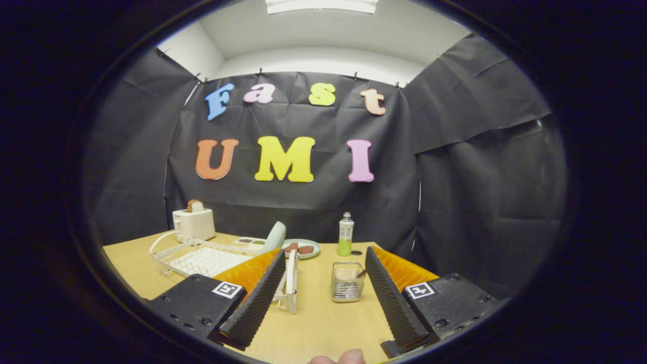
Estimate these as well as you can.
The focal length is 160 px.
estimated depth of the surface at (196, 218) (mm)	520
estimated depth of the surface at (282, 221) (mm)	884
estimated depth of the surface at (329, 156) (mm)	963
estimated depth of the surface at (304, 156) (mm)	941
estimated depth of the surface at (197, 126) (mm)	795
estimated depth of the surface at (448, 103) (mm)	617
